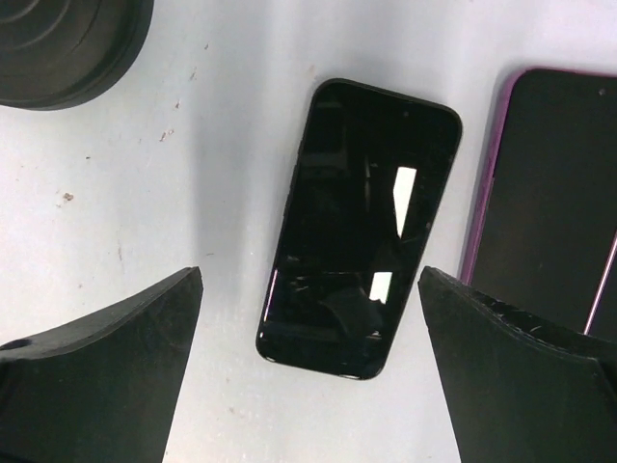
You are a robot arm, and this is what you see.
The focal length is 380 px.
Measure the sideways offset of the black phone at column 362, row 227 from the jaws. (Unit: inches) 1.0 inches right
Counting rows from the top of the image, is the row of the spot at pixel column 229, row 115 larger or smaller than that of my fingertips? smaller
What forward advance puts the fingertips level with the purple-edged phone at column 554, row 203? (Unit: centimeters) 4.6 centimeters
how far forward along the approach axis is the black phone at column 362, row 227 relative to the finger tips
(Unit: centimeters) 4.0 centimeters
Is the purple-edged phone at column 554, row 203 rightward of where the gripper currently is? yes
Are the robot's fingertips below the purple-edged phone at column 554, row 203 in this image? yes
